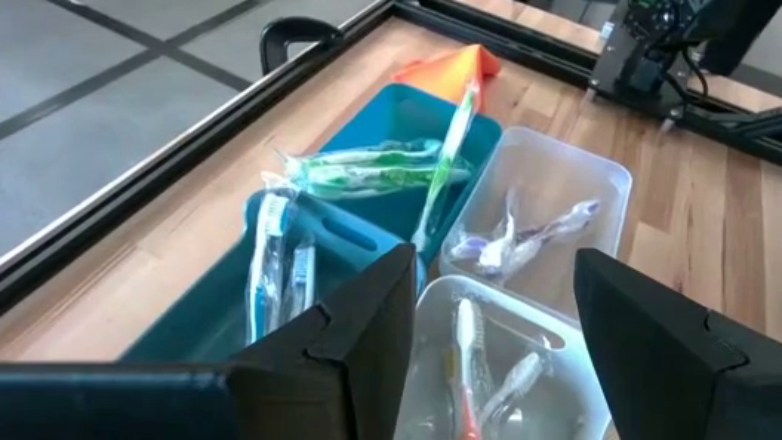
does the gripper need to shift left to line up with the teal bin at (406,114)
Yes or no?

yes

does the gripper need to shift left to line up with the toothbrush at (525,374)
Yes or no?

no

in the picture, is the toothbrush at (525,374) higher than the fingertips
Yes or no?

no

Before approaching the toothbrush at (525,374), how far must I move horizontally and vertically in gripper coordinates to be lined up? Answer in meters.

0.037 m to the right, 0.167 m down

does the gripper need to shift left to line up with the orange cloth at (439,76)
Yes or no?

yes

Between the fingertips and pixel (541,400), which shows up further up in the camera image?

the fingertips

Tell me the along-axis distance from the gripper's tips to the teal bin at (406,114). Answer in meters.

about 0.398 m

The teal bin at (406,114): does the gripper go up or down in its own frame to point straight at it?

down

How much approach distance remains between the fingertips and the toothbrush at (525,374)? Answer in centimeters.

about 16.1 cm

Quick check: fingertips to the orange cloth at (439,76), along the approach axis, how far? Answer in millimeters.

about 439 mm

